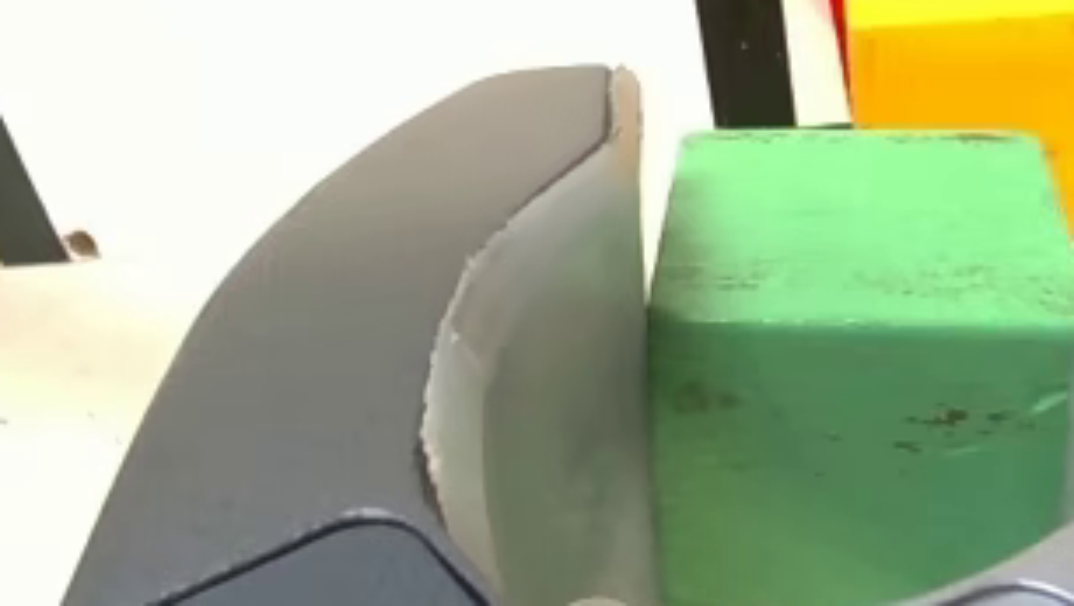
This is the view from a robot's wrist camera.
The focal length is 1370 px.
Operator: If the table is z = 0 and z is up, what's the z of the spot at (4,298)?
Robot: It's 0.0cm up.
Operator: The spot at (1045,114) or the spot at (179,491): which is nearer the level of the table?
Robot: It's the spot at (1045,114).
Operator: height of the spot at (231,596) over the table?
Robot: Its height is 22.1cm.
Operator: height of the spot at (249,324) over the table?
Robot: It's 20.1cm up.
